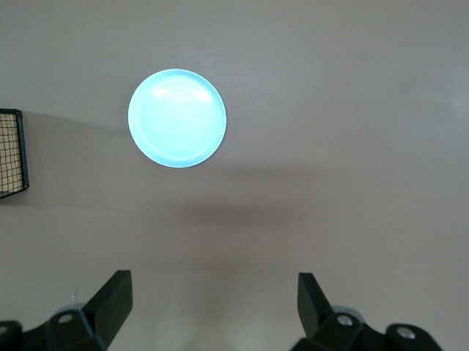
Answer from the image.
Give me the fingertip distance to the light blue plate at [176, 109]. Round it. 17 inches.
